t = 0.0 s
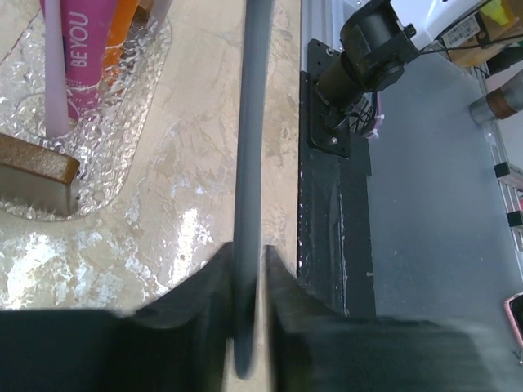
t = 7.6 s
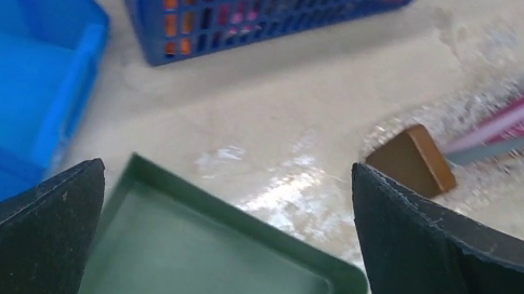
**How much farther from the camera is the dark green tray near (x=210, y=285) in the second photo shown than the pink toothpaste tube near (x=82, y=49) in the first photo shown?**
12.6 cm

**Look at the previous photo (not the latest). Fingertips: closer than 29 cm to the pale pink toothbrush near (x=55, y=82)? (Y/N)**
Y

